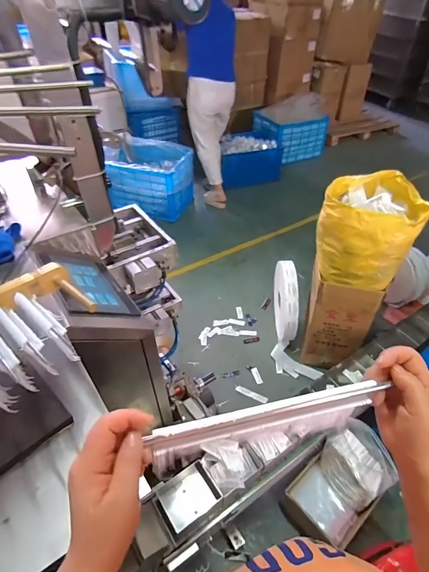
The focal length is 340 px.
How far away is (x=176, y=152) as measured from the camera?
107.65 inches

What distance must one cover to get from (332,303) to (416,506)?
43.17 inches

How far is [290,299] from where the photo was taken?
5.025ft

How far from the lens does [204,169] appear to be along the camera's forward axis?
2695mm

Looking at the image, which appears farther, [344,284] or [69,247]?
[344,284]

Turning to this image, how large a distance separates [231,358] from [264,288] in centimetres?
55.2

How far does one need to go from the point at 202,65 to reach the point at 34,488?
8.297ft

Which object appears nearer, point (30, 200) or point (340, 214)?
point (30, 200)

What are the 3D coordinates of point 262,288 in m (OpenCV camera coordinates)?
(0.300, 0.018, 2.067)

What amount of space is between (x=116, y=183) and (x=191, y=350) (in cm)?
131.0

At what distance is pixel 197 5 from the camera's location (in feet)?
1.742

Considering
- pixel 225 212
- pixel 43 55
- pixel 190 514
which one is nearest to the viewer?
pixel 43 55

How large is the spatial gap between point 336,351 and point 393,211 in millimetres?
643

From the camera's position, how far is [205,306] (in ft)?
6.359

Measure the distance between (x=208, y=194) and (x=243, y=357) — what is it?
5.204 feet

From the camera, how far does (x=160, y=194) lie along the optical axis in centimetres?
241.2

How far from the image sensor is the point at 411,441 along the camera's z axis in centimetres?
31.7

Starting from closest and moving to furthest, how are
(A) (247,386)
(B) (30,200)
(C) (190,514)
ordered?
1. (B) (30,200)
2. (C) (190,514)
3. (A) (247,386)

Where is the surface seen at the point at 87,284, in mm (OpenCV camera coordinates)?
(-256, 0, 714)

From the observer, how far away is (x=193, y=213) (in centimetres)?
264.0

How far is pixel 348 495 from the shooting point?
110.8 cm

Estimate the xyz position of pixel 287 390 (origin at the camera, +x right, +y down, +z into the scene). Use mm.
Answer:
(364, 516, 1615)

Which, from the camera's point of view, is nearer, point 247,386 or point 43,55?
point 43,55
